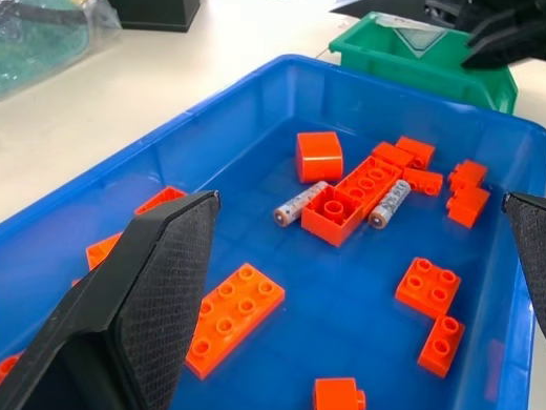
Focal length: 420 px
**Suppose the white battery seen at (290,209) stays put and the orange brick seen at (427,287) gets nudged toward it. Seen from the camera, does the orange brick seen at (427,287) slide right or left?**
left

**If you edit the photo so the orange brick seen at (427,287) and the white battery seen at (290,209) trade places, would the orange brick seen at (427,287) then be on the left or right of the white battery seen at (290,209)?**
left

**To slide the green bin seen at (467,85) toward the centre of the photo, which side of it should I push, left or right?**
right

